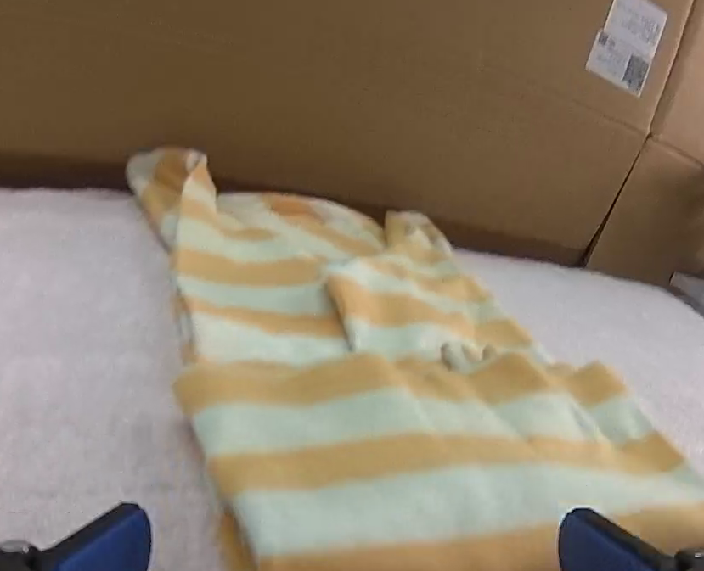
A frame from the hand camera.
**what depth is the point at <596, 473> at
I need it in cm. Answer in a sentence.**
The camera is 19.5 cm from the point at <596, 473>.

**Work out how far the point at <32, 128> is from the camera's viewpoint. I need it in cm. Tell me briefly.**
37.9 cm, roughly.

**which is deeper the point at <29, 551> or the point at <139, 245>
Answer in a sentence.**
It would be the point at <139, 245>.

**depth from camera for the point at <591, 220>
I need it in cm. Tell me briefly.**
60.1 cm from the camera.

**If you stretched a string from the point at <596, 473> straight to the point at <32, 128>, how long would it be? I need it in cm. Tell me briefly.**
Roughly 38.7 cm in a straight line.

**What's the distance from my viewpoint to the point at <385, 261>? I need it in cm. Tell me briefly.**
Estimated at 37.9 cm.

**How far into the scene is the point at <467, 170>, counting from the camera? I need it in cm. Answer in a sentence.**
The camera is 52.1 cm from the point at <467, 170>.

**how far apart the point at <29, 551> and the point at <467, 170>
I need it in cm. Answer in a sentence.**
That's roughly 47.7 cm.

